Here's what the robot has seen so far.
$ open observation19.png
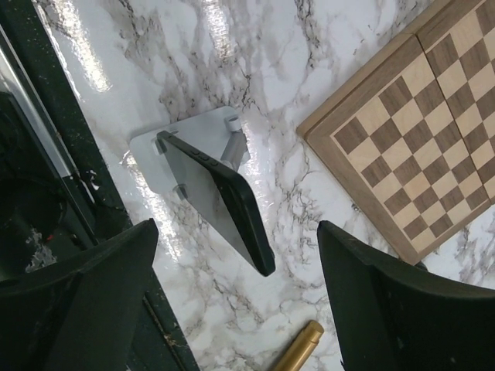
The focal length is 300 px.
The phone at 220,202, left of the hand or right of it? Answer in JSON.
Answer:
{"value": "left"}
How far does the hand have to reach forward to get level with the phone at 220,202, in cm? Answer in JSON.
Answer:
{"value_cm": 2.8}
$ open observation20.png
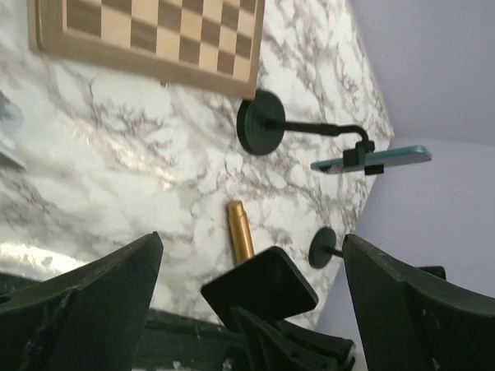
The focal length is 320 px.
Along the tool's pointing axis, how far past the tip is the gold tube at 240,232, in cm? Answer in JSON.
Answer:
{"value_cm": 22.7}
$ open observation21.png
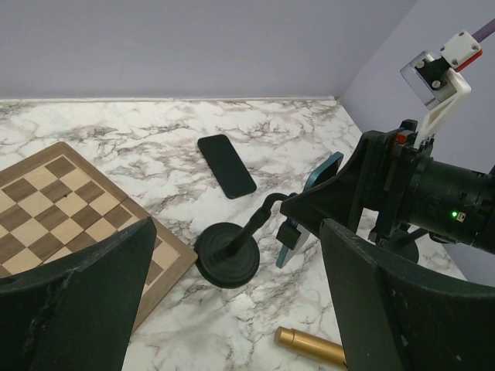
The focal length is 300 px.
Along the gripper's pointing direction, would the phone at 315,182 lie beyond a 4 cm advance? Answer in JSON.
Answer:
{"value": true}
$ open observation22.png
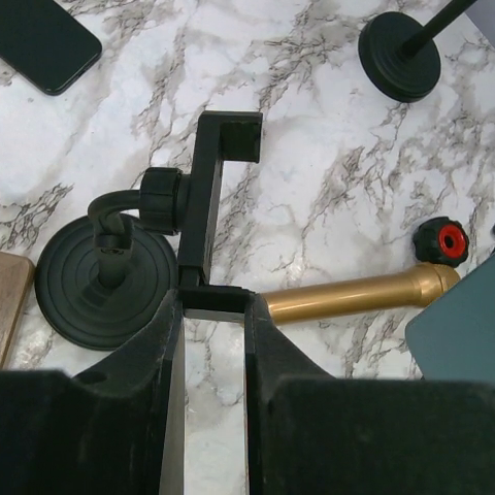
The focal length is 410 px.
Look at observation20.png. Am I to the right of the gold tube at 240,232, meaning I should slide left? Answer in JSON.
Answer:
{"value": true}
